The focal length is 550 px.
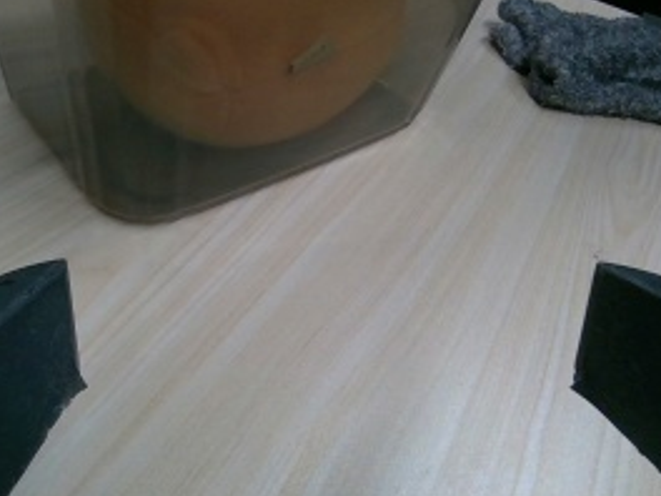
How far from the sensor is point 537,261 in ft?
0.85

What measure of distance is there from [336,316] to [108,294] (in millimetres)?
85

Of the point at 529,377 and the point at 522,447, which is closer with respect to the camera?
the point at 522,447

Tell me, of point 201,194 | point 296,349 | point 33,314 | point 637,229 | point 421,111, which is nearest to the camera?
point 33,314

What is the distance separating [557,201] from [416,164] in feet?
0.25

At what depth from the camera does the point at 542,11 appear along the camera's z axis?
0.44m

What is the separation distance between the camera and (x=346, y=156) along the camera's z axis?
0.28 metres

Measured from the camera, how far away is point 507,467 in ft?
0.60

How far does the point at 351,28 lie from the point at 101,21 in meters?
0.10

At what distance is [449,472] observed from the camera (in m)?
0.18

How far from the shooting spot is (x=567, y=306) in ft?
0.79

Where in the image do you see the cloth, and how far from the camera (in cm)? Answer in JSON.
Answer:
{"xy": [637, 63], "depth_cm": 40.2}

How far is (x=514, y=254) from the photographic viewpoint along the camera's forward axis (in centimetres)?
25.8

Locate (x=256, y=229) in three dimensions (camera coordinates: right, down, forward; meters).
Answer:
(-0.032, -0.008, 0.230)

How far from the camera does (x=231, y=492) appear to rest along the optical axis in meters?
0.16

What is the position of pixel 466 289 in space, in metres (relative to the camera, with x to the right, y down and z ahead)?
(0.057, 0.017, 0.236)

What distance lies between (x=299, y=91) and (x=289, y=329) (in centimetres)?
9.4

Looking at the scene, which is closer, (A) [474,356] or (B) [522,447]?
(B) [522,447]
